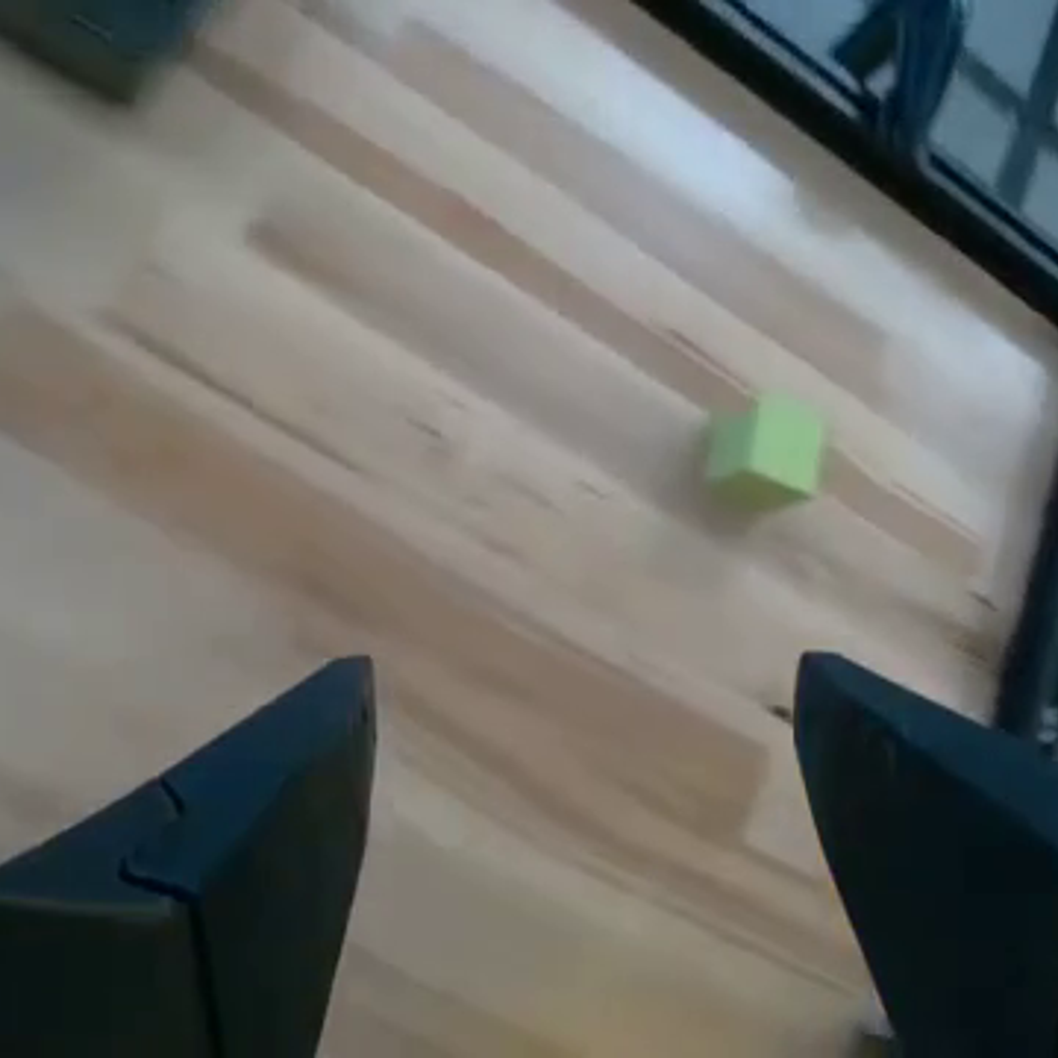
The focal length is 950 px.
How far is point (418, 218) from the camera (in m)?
0.335
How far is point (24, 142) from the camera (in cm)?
29.1
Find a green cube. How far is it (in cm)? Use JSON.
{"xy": [768, 451], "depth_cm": 33.0}
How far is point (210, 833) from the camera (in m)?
0.066
